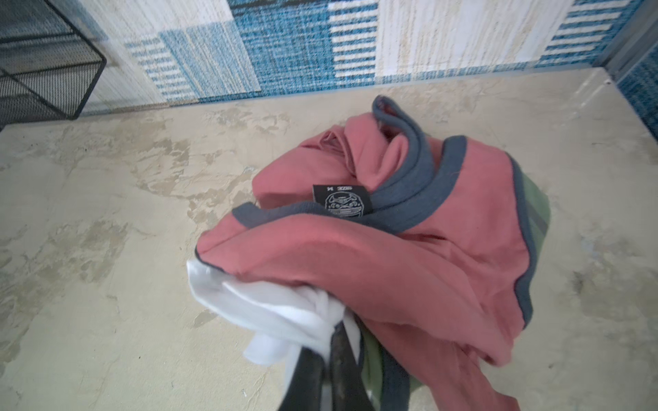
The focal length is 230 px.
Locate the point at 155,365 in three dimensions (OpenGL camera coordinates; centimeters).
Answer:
(-18.1, -16.3, -24.6)

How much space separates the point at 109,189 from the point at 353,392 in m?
0.473

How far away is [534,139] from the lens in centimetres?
30.0

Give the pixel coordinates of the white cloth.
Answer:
(271, 306)

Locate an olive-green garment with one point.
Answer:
[537, 213]

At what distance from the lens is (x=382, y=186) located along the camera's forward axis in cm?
18.0

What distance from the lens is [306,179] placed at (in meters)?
0.219

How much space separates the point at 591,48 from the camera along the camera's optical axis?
352 millimetres

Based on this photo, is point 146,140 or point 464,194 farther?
point 146,140

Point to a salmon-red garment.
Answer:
[391, 249]

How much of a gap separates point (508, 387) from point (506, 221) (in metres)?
0.143

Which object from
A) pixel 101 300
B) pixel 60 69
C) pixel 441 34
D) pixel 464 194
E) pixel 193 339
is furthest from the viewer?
pixel 60 69

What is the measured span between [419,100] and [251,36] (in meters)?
0.279

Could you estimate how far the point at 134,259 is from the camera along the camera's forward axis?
1.005 ft

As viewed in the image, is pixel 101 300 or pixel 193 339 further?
pixel 101 300

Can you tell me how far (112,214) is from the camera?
34.6 cm

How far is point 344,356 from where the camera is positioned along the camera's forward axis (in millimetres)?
72

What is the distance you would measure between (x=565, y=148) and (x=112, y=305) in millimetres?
590

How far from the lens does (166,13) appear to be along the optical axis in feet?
1.114

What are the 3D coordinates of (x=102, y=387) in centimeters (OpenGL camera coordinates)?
(-23.6, -18.4, -24.5)
